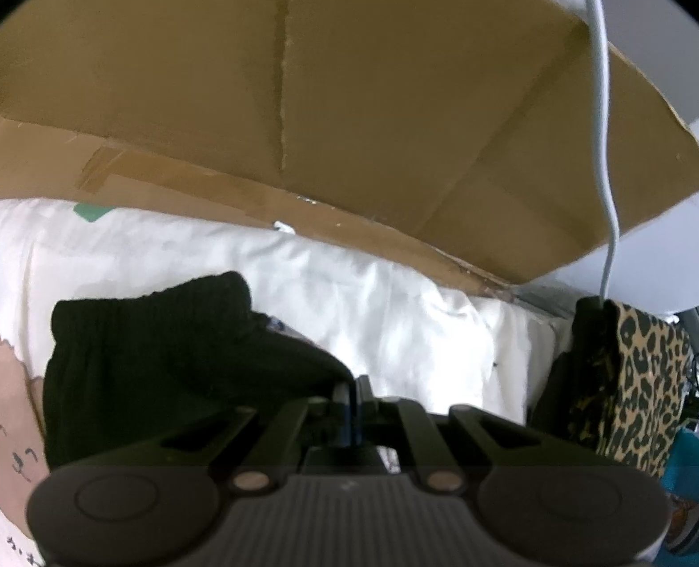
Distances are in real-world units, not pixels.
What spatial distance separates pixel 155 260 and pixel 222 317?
0.294ft

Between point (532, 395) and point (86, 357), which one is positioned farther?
point (532, 395)

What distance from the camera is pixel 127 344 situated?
155 millimetres

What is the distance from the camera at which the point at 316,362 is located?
170 millimetres

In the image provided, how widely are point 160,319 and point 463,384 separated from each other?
0.207 metres

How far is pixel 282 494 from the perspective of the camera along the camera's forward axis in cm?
5.4

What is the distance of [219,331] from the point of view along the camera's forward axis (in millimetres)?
171

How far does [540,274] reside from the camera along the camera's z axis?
251 millimetres

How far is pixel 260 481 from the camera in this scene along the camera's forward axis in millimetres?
57

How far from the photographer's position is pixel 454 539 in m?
0.042

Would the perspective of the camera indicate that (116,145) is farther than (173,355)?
Yes

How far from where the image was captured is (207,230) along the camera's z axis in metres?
0.229

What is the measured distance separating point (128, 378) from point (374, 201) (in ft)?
0.683

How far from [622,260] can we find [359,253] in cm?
23.2

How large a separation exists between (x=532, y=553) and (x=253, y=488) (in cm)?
5.5

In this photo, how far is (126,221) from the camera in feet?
0.706

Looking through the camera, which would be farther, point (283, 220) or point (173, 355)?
point (283, 220)

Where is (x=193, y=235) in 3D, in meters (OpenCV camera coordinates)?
(-0.116, -0.038, 0.225)

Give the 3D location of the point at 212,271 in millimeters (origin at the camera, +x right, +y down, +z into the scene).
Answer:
(-97, -9, 220)

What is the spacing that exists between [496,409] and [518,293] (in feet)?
0.348

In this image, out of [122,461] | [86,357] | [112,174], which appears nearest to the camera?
[122,461]

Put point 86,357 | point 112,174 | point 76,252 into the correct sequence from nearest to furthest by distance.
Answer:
point 86,357, point 76,252, point 112,174

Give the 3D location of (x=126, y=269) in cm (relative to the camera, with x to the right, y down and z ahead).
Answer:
(-16.6, -1.4, 20.5)
